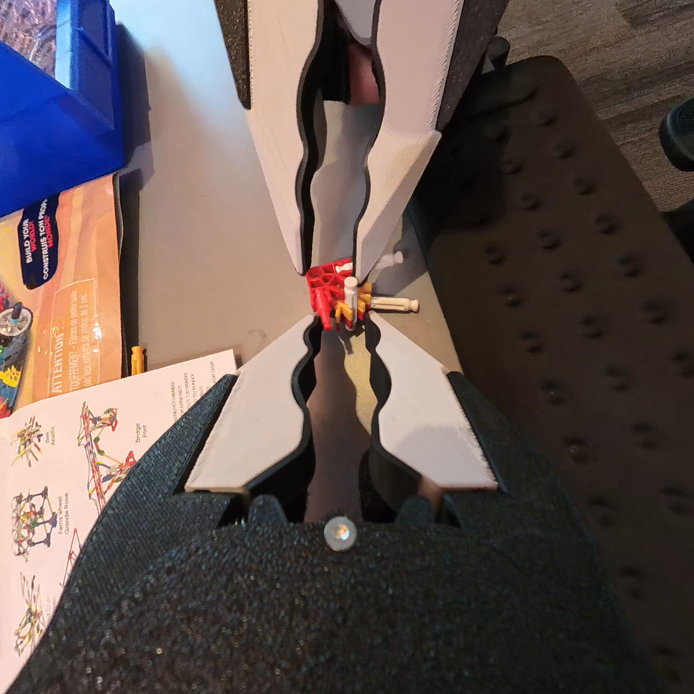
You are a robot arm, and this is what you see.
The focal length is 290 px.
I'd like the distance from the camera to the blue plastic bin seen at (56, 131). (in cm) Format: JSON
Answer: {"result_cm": 18.5}
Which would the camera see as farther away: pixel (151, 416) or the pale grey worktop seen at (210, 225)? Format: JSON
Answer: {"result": "pale grey worktop seen at (210, 225)"}
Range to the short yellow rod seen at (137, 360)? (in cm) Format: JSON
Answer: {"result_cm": 17.2}
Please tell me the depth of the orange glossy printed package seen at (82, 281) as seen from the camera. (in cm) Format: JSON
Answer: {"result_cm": 17.6}
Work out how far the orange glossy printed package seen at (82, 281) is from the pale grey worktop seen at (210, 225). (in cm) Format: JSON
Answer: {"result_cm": 8.2}
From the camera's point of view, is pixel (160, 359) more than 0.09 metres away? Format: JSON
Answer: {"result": true}
